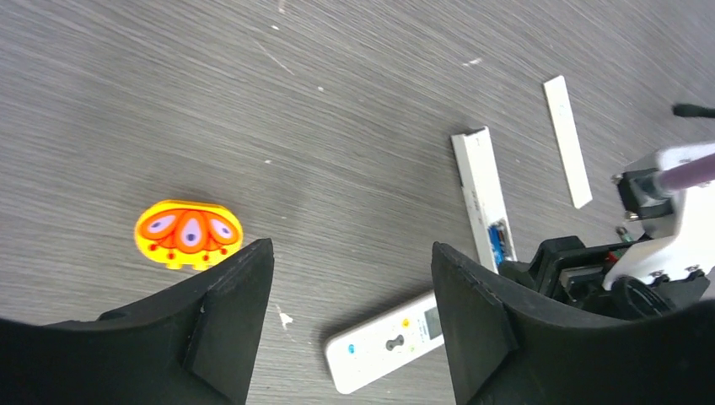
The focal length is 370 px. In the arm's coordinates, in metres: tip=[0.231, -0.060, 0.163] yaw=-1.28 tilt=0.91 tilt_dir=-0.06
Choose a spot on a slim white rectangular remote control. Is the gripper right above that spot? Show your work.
Slim white rectangular remote control: at (368, 350)
Spot straight below the gripper: (272, 220)
Gap right in the picture ≈ 0.075 m
Gap up in the picture ≈ -0.109 m
Picture right, in the arm's axes = (cos(yaw), sin(yaw)) = (cos(-1.28), sin(-1.28)) = (0.287, -0.958)
Picture up, in the arm's axes = (-sin(yaw), cos(yaw)) = (0.958, 0.287)
Move = gap right × picture right + gap up × picture up = 0.075 × (0.287, -0.958) + (-0.109) × (0.958, 0.287) = (-0.083, -0.103) m
New position = tip + move = (0.231, -0.060) + (-0.083, -0.103) = (0.148, -0.163) m
Length of the move = √((-0.083)² + (-0.103)²) = 0.132 m
Lined up (within 0.02 m)? 0.132 ≥ 0.02, so no
